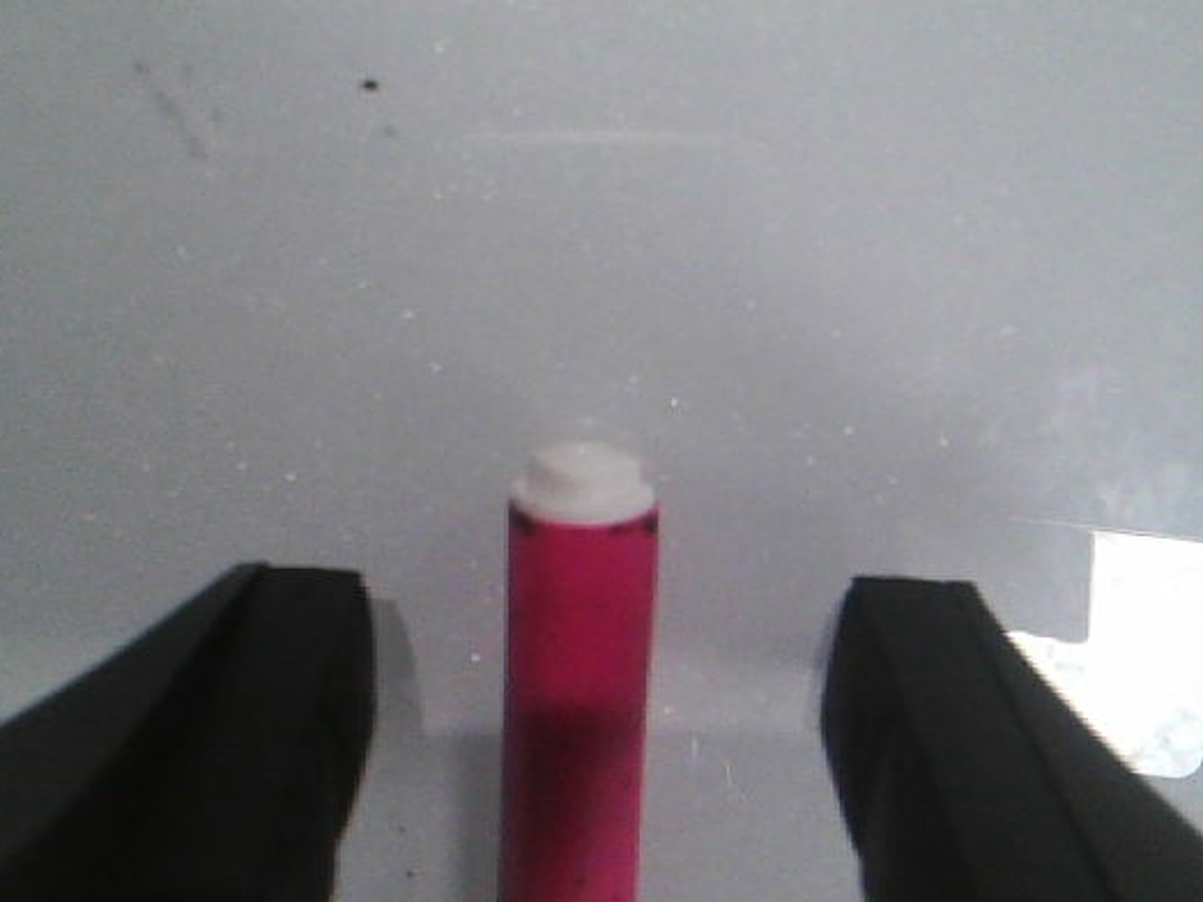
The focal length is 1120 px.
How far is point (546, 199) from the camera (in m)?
0.12
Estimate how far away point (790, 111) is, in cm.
11.9
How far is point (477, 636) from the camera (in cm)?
13.0
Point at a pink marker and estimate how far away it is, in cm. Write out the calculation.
Location: (580, 516)
Opposite edges: (506, 722), (644, 725)
Apparent size = sqrt((644 - 506)^2 + (725 - 722)^2) = 138 px
Real size: about 1.5 cm
Distance = focal length * real size / apparent size = 1120 * 1.5 / 138 = 12.2 cm
